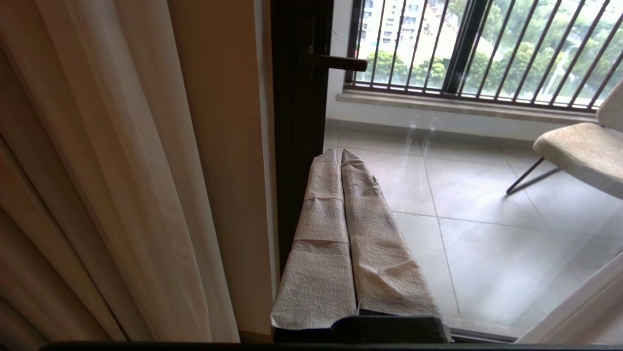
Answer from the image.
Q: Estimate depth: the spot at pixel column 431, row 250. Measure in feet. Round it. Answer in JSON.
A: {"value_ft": 5}
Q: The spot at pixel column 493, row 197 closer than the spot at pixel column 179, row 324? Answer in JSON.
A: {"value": false}
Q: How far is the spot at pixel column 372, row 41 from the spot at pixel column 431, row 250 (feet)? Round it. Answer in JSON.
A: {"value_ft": 4}
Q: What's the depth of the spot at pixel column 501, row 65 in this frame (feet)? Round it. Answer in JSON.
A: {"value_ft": 6}
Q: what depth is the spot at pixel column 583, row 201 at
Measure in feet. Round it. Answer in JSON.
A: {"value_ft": 6}
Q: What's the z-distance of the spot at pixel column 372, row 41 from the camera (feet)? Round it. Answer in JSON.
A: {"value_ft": 6}
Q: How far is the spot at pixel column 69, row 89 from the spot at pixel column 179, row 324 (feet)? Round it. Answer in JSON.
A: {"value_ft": 2}
